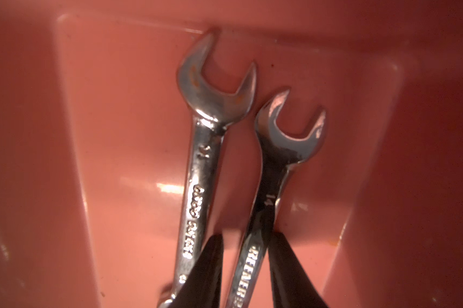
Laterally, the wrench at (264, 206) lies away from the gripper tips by 1 centimetre right.
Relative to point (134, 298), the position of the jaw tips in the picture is higher.
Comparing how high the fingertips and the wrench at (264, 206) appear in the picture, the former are lower.
